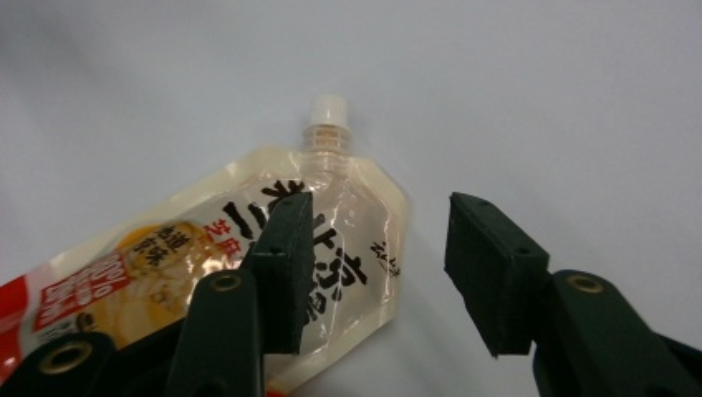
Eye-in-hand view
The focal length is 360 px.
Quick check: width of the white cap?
Close to 16mm.

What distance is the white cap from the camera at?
Somewhere near 162mm.

